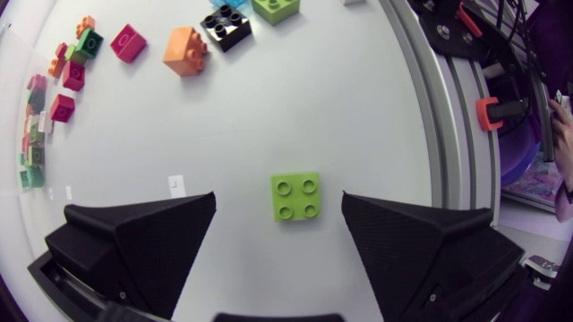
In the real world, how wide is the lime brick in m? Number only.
0.031
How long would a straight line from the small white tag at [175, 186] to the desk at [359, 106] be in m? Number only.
0.162
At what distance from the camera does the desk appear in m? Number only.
0.150
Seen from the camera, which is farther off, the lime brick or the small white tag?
small white tag
